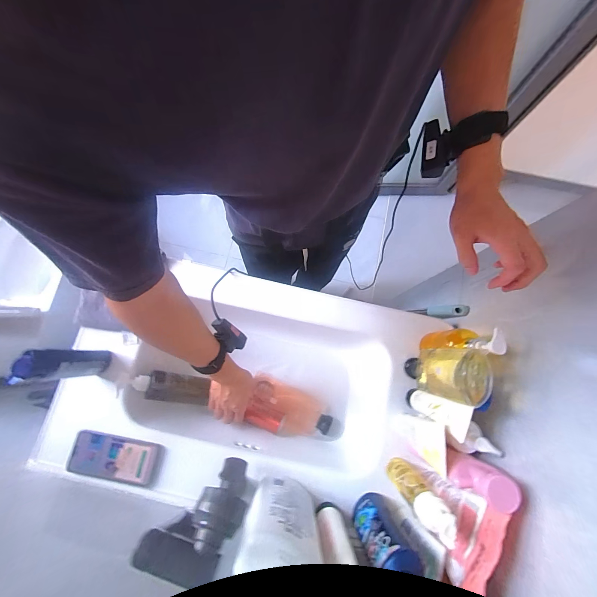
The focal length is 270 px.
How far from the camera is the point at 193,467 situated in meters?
0.561

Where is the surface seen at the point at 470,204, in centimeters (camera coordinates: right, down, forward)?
(22.0, -12.1, 34.6)

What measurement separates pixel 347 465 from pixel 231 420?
27.9cm

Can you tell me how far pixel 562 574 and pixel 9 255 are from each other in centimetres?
184.5

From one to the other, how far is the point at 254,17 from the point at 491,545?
2.137 ft

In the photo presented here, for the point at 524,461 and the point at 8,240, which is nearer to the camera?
the point at 524,461

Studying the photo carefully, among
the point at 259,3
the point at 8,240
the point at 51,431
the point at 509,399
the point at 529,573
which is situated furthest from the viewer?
the point at 8,240

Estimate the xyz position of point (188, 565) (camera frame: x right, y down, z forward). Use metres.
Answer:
(-0.092, 0.225, 0.228)

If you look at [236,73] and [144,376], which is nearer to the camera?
[236,73]

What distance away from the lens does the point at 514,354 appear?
1.462 ft

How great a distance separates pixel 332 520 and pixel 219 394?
0.984ft

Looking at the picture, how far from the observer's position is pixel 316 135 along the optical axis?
0.909 feet

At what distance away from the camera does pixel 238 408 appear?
564 millimetres

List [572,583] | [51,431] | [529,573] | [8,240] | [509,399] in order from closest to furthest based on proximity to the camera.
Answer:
1. [572,583]
2. [529,573]
3. [509,399]
4. [51,431]
5. [8,240]

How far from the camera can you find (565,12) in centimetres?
74.3

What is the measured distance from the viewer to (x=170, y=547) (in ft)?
0.759

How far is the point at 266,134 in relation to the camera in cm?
27.4

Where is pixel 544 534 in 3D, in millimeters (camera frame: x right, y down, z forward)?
(305, 292, 335)

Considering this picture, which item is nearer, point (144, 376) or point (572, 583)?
point (572, 583)

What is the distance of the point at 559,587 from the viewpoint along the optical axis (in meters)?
0.309

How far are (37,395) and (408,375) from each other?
1125 millimetres

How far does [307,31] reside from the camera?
0.233m

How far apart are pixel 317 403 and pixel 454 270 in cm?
47.4
